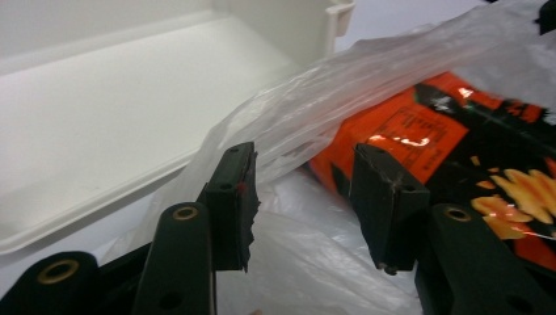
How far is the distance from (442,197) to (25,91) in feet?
1.022

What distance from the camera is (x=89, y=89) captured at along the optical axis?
0.239 metres

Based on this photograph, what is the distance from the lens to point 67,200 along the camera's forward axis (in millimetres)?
179

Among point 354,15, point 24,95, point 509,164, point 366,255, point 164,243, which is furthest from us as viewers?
point 354,15

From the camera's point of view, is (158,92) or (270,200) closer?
(270,200)

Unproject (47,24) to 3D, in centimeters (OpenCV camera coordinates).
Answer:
(-20.2, -11.7, 24.8)

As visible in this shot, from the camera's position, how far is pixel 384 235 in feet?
0.257

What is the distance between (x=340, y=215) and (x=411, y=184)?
4.57 inches

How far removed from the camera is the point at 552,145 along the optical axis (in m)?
0.150

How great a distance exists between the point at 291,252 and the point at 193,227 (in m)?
0.120

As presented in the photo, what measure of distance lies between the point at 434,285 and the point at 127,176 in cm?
19.0

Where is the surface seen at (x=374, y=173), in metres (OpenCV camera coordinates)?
(0.029, 0.005, 0.086)

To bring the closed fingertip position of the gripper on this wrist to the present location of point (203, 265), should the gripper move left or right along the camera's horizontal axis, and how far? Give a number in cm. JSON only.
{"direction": "left", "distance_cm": 2.4}

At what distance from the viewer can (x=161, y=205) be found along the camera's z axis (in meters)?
0.181

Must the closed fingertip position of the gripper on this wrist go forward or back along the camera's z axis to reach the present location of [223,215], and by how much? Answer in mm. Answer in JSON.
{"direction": "back", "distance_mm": 38}

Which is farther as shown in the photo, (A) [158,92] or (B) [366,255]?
(A) [158,92]

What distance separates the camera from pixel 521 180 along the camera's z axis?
0.455 ft

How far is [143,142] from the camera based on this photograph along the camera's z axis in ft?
0.696

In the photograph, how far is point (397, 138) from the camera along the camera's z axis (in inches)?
6.41

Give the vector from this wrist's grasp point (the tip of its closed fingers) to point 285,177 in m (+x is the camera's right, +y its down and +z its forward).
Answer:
(-0.004, 0.007, 0.091)

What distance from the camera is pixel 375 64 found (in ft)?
0.637

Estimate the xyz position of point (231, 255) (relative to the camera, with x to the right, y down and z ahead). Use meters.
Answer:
(-0.013, 0.027, 0.078)

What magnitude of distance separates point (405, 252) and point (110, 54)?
0.302 metres

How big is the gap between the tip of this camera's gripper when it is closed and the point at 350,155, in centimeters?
6.6

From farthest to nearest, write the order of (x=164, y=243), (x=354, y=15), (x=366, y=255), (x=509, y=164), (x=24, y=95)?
(x=354, y=15) > (x=24, y=95) > (x=366, y=255) > (x=509, y=164) > (x=164, y=243)

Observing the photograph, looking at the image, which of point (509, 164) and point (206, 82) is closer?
point (509, 164)

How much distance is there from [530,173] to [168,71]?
0.273 m
